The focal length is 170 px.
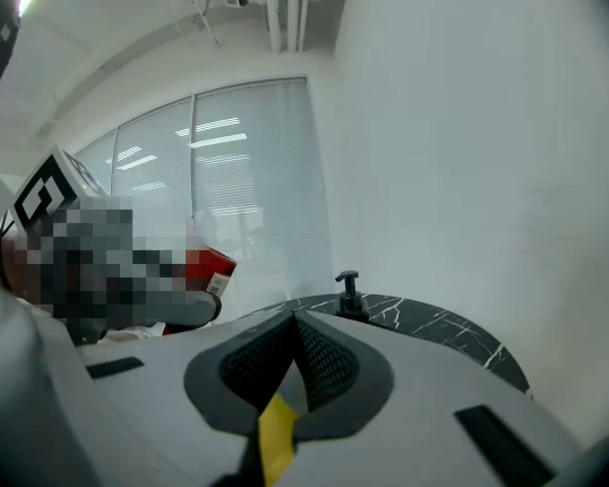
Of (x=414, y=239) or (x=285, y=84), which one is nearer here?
(x=414, y=239)

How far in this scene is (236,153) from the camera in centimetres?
124.0

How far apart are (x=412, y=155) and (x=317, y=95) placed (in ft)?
3.704

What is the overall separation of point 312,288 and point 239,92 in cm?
190.1

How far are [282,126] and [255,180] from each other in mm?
529

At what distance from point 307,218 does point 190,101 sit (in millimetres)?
1649

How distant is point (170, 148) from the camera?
1192 mm

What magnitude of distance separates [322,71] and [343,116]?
0.548 meters

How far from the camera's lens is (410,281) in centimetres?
72.5

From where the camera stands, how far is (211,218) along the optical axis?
1291 mm

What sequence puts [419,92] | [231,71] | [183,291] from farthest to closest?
[231,71], [419,92], [183,291]

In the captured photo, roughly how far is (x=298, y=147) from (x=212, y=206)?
34.17 inches

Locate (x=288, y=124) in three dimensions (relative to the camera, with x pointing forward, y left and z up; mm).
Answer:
(1230, 133, 1005)

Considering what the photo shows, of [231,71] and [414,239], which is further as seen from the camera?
[231,71]

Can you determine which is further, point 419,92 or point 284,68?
point 284,68

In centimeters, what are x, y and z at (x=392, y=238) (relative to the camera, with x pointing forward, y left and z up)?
(84.9, -46.3, 2.1)

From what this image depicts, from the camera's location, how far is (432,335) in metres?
0.371

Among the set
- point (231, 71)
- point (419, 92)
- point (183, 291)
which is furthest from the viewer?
point (231, 71)

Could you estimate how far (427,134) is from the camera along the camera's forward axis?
486 mm

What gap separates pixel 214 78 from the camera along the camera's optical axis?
1.091 metres

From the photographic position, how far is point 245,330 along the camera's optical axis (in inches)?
3.09

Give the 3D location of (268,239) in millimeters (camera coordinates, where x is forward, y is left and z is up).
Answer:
(1337, 284, 30)

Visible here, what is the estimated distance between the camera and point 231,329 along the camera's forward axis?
0.254ft
